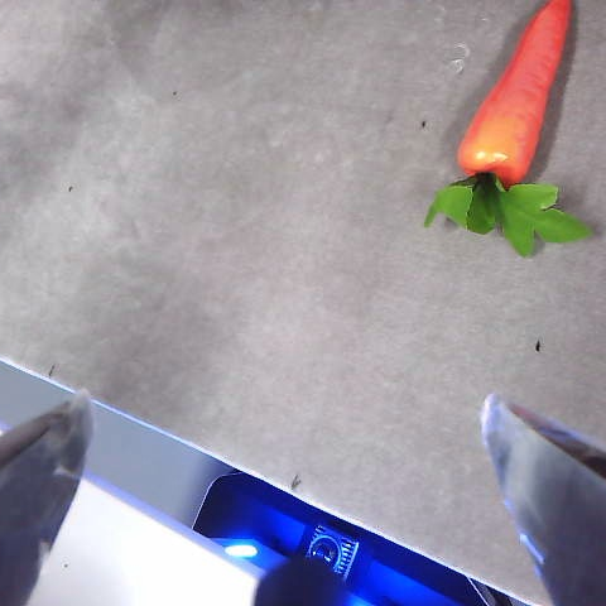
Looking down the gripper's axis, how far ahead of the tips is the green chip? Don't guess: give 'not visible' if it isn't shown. not visible
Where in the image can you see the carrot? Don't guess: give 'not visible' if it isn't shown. (516, 101)
